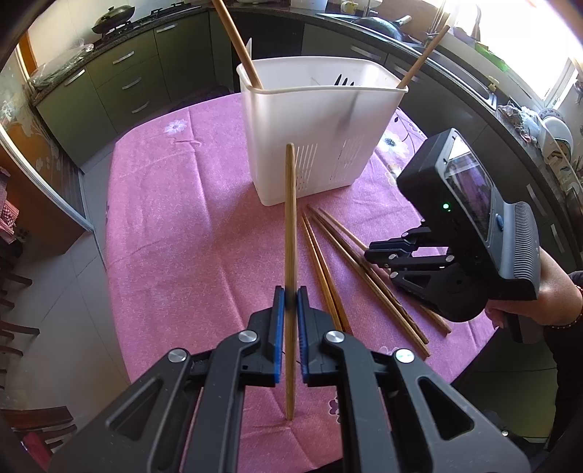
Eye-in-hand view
Measured in 3D, the distance from the pink cloth at (x=175, y=233) to the caddy at (x=321, y=120) is 20.2 cm.
The distance separating the spot at pixel (x=236, y=303) and the spot at pixel (x=356, y=346) is roughly 16.9 cm.
The offset in depth of the spot at pixel (x=219, y=60) relative to the pink cloth at (x=175, y=233) is 94.6 cm.
Comparing the spot at pixel (x=356, y=346) and the caddy at (x=321, y=120), the smaller distance from the camera belongs to the spot at pixel (x=356, y=346).
